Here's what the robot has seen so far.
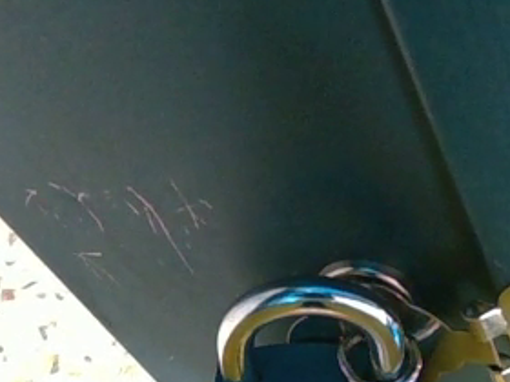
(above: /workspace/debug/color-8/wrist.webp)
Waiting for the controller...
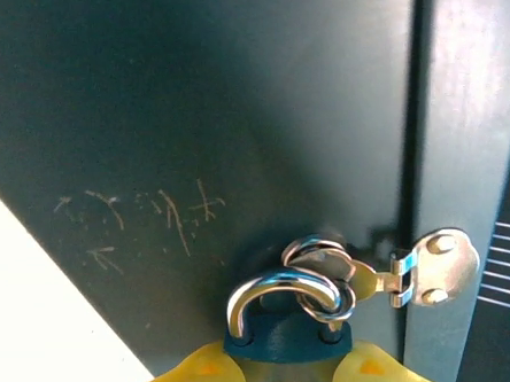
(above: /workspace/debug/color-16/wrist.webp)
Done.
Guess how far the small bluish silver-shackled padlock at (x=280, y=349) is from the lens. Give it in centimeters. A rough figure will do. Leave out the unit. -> 8
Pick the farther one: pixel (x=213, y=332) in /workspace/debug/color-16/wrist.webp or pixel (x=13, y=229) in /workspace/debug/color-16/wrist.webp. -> pixel (x=13, y=229) in /workspace/debug/color-16/wrist.webp
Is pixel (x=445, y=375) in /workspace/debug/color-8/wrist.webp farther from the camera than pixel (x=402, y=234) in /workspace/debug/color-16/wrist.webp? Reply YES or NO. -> YES
